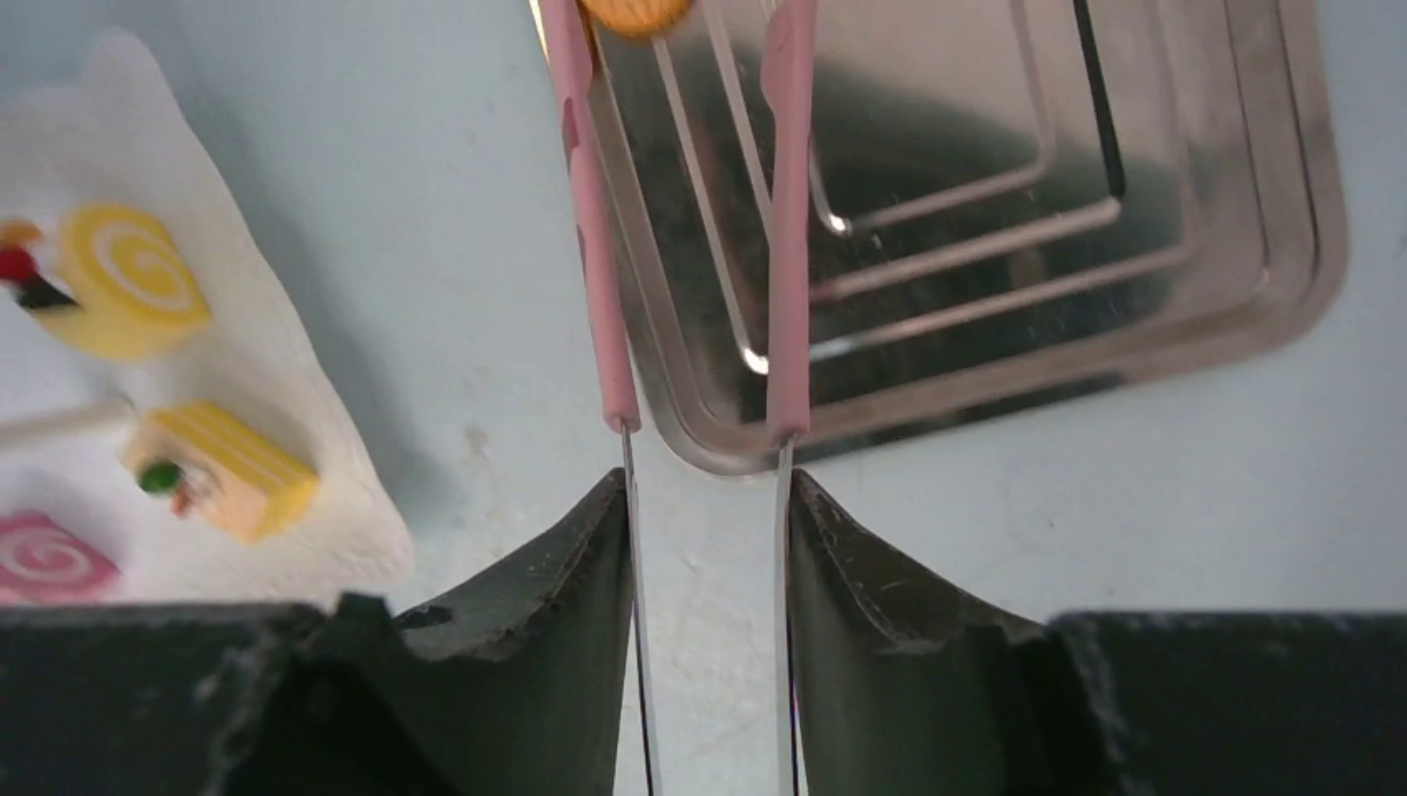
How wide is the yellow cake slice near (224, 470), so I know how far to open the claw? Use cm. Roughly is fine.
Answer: 4 centimeters.
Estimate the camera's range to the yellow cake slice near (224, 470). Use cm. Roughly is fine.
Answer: 29 centimeters.
